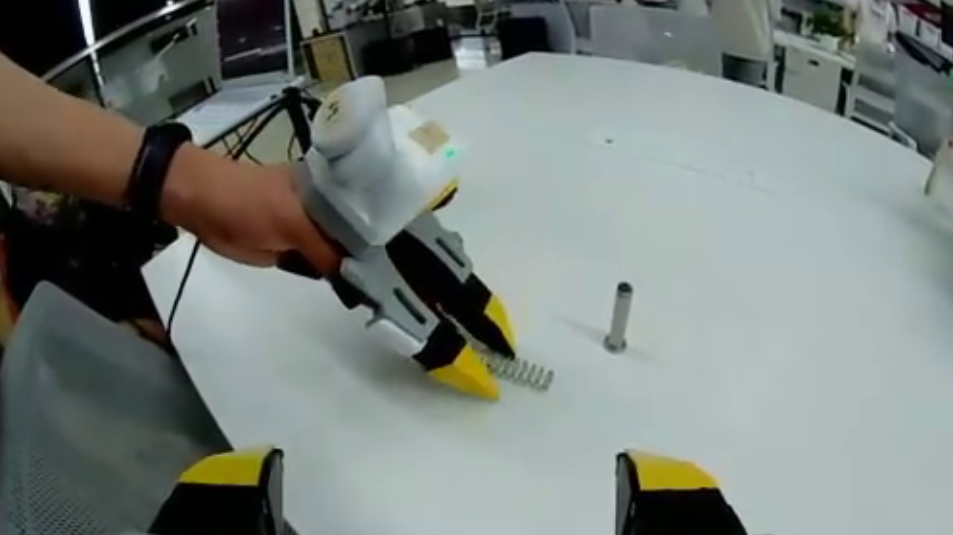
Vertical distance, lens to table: 24 centimeters
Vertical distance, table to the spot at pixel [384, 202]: 15 centimeters
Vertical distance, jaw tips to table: 11 centimeters
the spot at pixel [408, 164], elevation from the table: 16 centimeters
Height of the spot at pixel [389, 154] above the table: 17 centimeters
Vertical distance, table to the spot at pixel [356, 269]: 11 centimeters
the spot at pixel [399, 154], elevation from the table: 17 centimeters
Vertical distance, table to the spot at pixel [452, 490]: 0 centimeters
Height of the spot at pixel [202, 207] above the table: 16 centimeters
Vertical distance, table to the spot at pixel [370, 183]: 16 centimeters
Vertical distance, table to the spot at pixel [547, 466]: 0 centimeters
